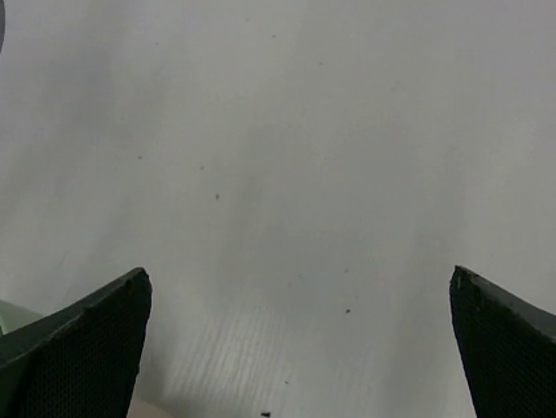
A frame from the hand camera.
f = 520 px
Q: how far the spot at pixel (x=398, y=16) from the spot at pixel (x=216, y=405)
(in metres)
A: The vector from the spot at pixel (x=398, y=16) to the spot at pixel (x=216, y=405) has a length of 0.307 meters.
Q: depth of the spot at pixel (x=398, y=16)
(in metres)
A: The scene depth at the spot at pixel (x=398, y=16) is 0.390 meters.
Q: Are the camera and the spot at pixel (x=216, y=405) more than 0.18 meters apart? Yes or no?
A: yes
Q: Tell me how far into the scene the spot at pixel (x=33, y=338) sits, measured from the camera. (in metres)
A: Along the camera's viewing axis, the spot at pixel (x=33, y=338) is 0.098 meters out.
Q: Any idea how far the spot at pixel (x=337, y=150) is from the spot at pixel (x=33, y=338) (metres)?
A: The distance of the spot at pixel (x=337, y=150) from the spot at pixel (x=33, y=338) is about 0.285 meters.
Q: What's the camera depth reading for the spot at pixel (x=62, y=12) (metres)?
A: The spot at pixel (x=62, y=12) appears at a camera distance of 0.459 meters.
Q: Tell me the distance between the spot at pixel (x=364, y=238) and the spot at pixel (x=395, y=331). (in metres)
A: Between the spot at pixel (x=364, y=238) and the spot at pixel (x=395, y=331), the distance is 0.063 meters.
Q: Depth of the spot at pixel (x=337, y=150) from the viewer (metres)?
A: Relative to the camera, the spot at pixel (x=337, y=150) sits at a depth of 0.362 meters.
